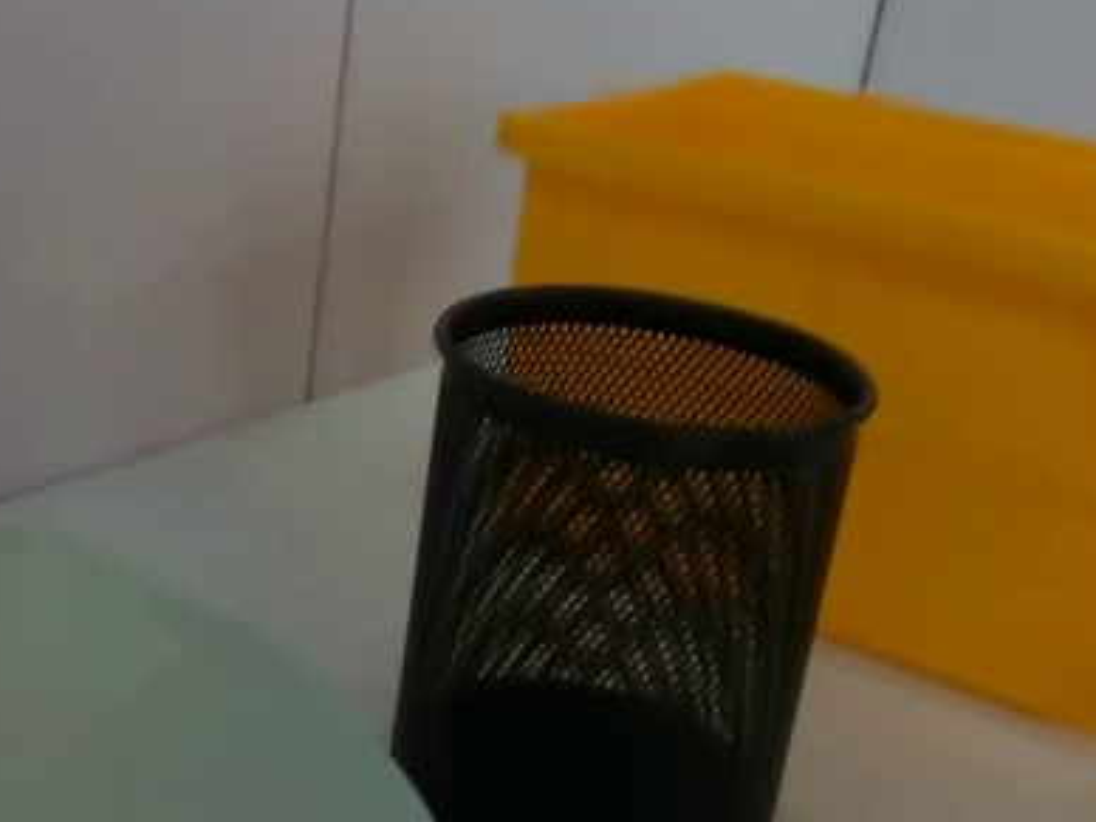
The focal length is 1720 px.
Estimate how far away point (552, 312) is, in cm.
36.5
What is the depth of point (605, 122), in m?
0.489
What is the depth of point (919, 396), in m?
0.411
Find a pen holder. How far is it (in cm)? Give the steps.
Pixel: (631, 586)
Edge pixels: (416, 560), (810, 649)
Apparent size = sqrt((810 - 416)^2 + (649 - 560)^2) = 404 px
Physical size: about 7.6 cm
Depth = focal length * physical size / apparent size = 1720 * 7.6 / 404 = 32.4 cm
